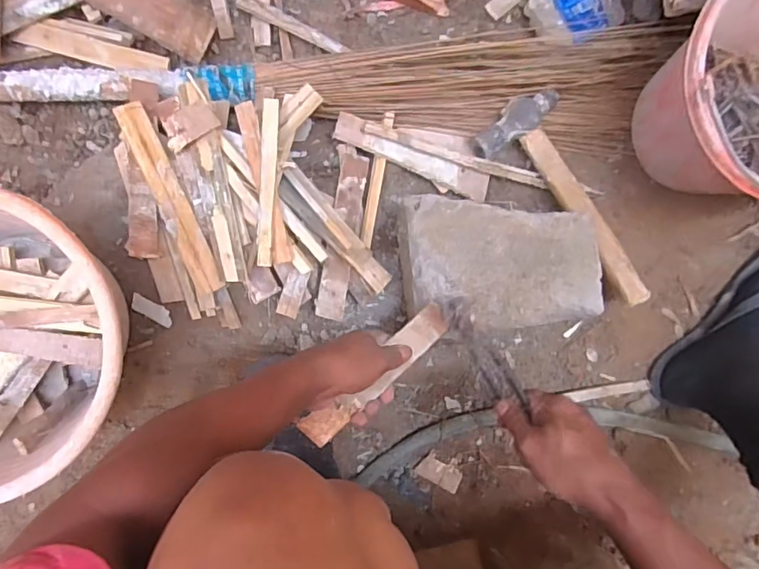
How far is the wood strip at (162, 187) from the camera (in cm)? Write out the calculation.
Opposite edges: (123, 104), (215, 292)
Physical size ≈ 24.5 cm
Size in the image = √((215 − 123)² + (292 − 104)²) = 209 px
Focal length ≈ 520 px
Depth = focal length × physical size / size in the image = 520 × 24.5 / 209 = 61.0 cm
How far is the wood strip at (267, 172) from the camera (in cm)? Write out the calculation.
Opposite edges: (271, 98), (264, 266)
Physical size ≈ 18.5 cm
Size in the image = √((271 − 264)² + (266 − 98)²) = 168 px
Depth = focal length × physical size / size in the image = 520 × 18.5 / 168 = 57.3 cm
